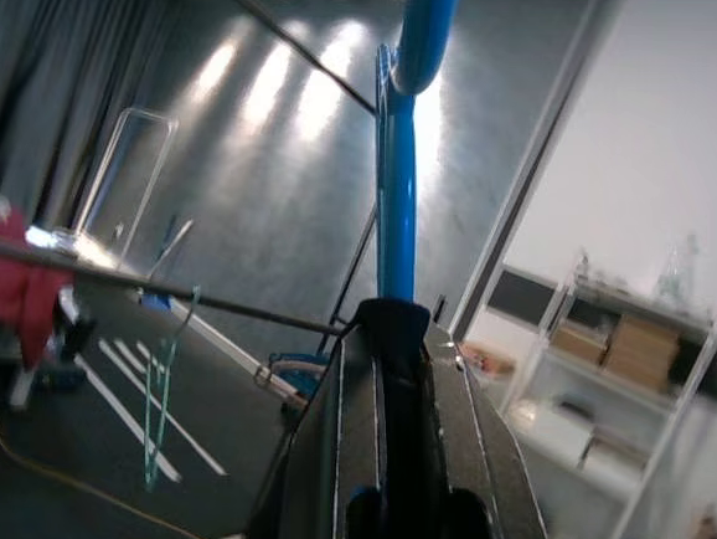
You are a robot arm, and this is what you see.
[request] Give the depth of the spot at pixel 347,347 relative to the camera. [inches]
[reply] 3.5 in
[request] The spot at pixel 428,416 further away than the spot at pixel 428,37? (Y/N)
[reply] N
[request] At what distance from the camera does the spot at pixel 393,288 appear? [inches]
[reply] 3.7 in
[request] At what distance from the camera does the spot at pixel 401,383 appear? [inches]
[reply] 3.3 in
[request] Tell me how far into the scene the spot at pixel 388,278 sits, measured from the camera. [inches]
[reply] 3.7 in
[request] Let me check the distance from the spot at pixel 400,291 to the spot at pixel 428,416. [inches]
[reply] 1.0 in
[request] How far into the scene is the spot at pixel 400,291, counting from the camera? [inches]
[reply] 3.6 in
